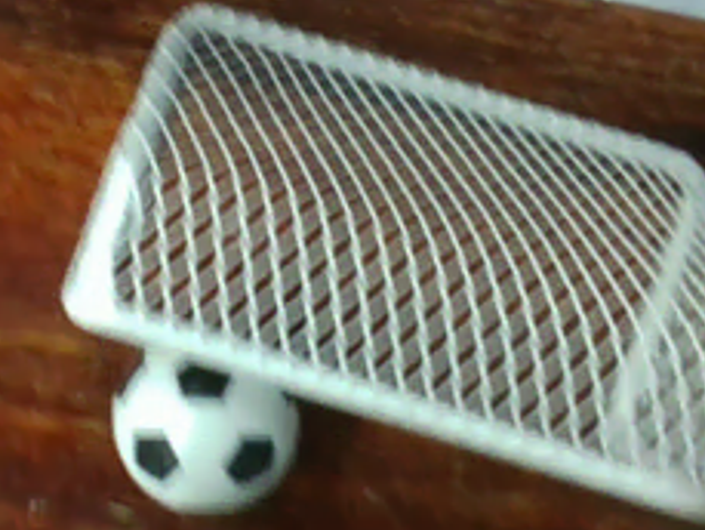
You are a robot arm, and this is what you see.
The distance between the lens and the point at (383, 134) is 28.0 cm.
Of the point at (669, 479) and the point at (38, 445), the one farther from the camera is the point at (38, 445).
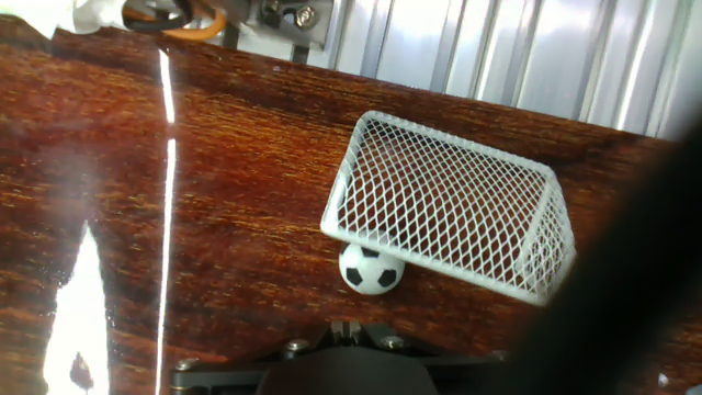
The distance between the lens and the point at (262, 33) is 25.9 cm.
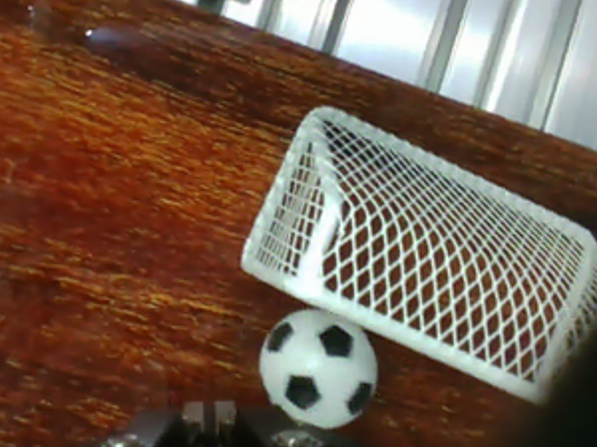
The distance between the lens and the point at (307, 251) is 23.0 cm.
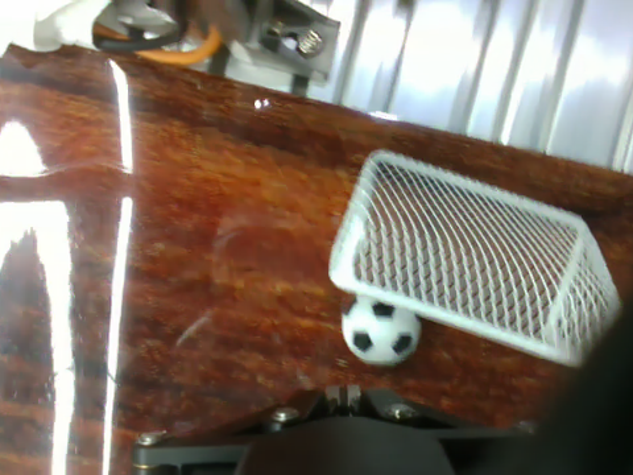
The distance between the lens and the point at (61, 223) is 29.1 cm.
